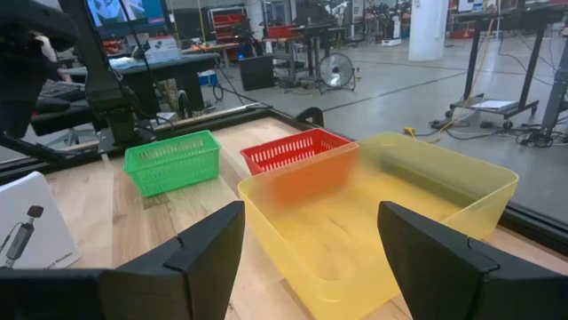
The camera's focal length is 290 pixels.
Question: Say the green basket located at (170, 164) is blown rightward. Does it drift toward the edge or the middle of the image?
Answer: the middle

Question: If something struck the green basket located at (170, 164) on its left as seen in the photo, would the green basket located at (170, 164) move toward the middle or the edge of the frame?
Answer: the middle

